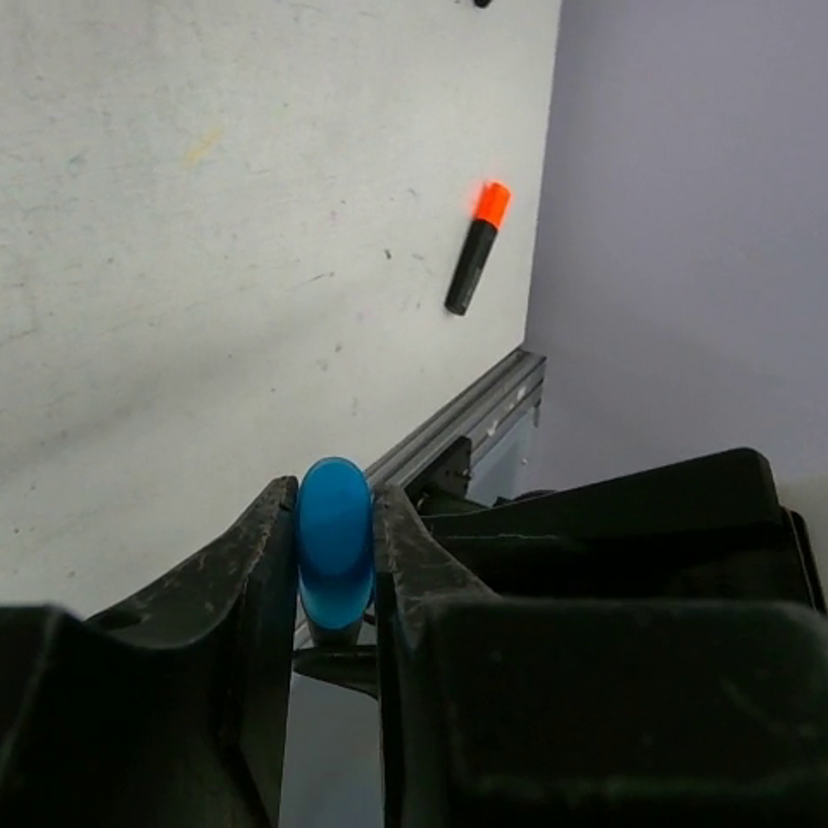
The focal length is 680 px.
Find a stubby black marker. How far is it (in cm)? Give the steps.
Location: (497, 197)
Edges: (454, 313), (500, 183)
Size in pixels = sqrt((500 - 454)**2 + (313 - 183)**2) = 138 px
Real size ~ 10.8 cm
Depth = focal length * real size / size in pixels = 680 * 10.8 / 138 = 53.2 cm
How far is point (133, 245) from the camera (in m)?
0.276
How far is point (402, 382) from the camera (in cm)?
51.0
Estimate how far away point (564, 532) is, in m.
0.181
